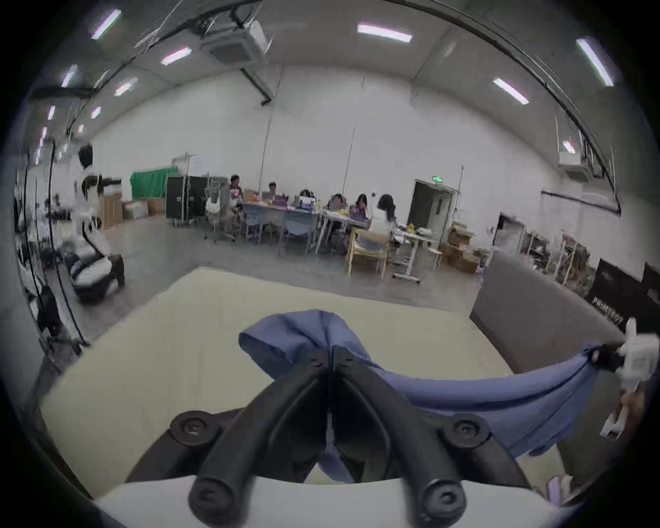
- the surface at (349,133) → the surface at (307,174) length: 174 cm.
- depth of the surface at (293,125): 484 cm.
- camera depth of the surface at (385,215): 258 cm.
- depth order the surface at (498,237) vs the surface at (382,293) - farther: The surface at (498,237).
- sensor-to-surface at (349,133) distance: 487 cm.
